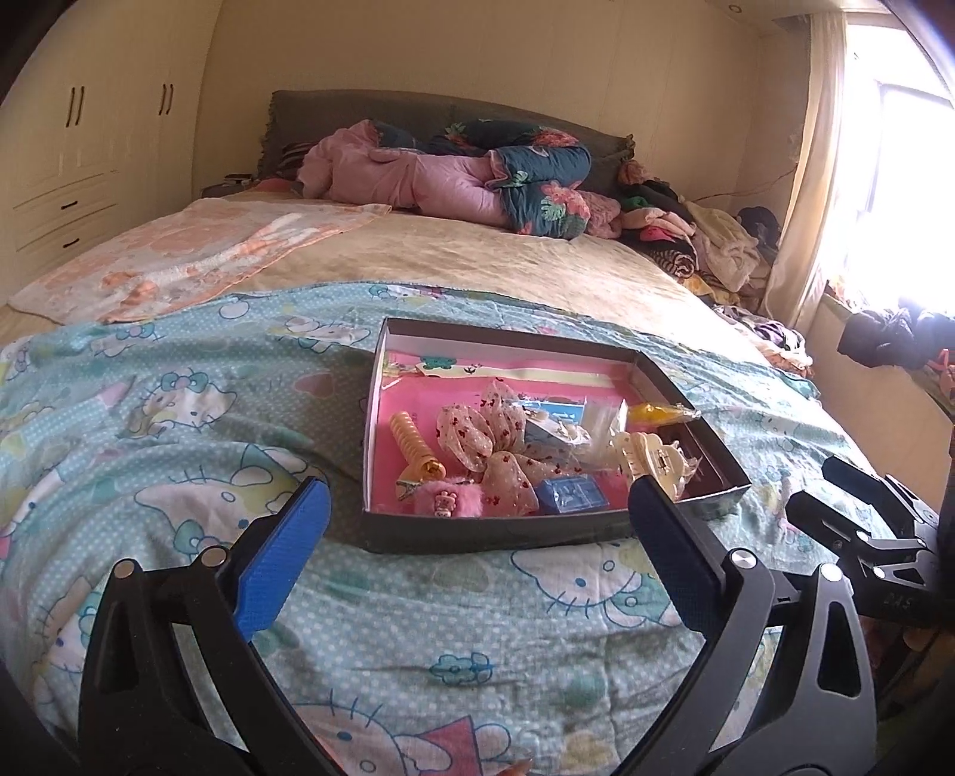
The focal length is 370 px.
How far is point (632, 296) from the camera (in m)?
0.80
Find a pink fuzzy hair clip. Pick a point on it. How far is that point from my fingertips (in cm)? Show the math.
Where the fingertips would meet: pixel (476, 475), depth ≈ 13.1 cm
Pink fuzzy hair clip: pixel (439, 496), depth ≈ 19.1 cm
Forward = object depth − fingertip depth = 19.1 − 13.1 = 6.0 cm
Right of the fingertips ≈ -2.0 cm
Down from the fingertips ≈ 2.8 cm
Straight-line distance = √(forward² + right² + down²) = √(6.0² + (-2.0)² + 2.8²) = 6.9 cm
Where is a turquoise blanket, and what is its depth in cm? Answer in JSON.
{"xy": [376, 680], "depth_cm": 12.5}
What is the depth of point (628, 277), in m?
0.97
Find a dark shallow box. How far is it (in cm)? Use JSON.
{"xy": [721, 480], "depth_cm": 24.7}
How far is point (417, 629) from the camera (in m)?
0.15
